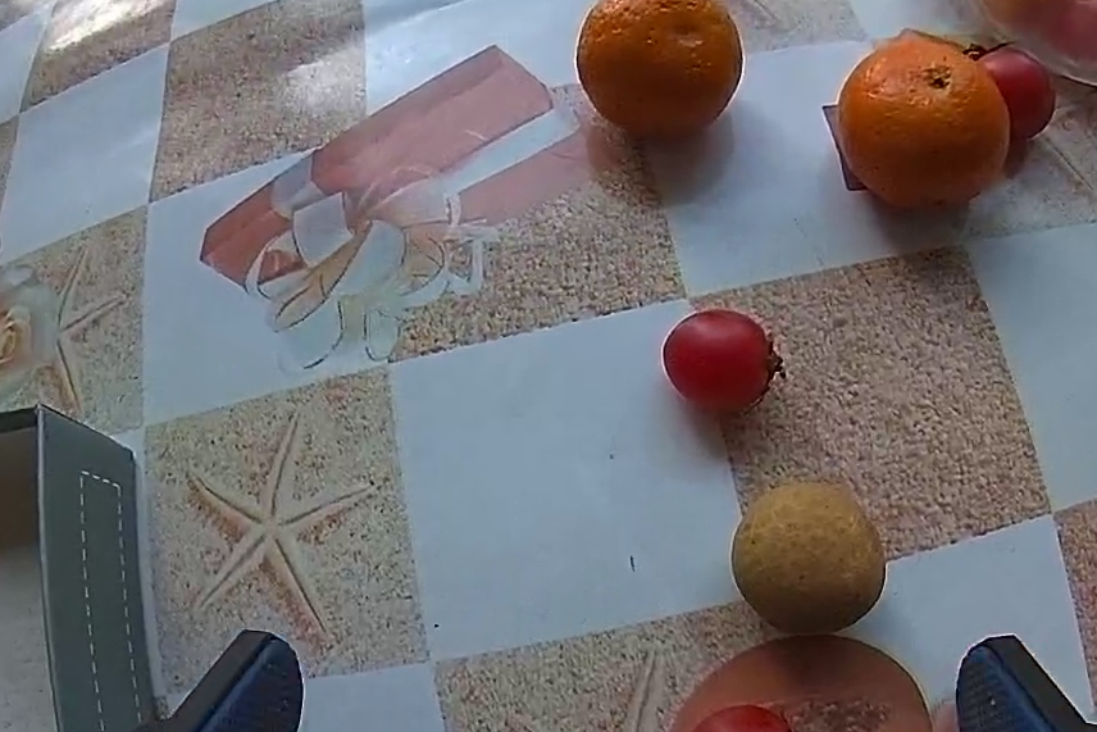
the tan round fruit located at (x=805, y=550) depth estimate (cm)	13
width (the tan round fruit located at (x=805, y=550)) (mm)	25
